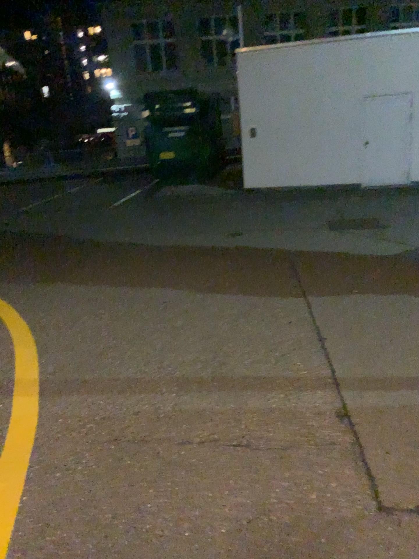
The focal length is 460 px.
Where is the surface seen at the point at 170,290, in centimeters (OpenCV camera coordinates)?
(-40, 18, 484)

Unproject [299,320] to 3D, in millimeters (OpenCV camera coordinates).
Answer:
(740, 389, 3781)

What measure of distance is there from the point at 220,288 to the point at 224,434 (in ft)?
8.28

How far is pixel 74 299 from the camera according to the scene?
482 centimetres

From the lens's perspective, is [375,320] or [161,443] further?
[375,320]

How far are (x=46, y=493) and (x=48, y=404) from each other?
83cm

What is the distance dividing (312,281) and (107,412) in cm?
278

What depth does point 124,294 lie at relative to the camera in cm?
480

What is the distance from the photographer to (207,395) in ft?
9.05

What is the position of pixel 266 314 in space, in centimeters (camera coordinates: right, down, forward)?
(50, 35, 397)

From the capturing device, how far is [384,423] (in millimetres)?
2314

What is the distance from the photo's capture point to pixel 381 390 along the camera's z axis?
8.60 ft

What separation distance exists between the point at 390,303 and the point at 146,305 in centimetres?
220

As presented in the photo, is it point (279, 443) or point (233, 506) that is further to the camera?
point (279, 443)

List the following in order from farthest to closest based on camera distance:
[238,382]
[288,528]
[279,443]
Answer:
1. [238,382]
2. [279,443]
3. [288,528]

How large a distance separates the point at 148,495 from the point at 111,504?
16 centimetres

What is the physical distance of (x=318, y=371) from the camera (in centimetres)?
293

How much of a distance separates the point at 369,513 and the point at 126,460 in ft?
3.61

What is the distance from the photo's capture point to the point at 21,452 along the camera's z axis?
236cm

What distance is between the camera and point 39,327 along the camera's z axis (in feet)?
13.5

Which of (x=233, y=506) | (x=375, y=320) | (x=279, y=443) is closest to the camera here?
(x=233, y=506)

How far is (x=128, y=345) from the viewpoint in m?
3.56

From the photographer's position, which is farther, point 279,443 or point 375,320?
point 375,320
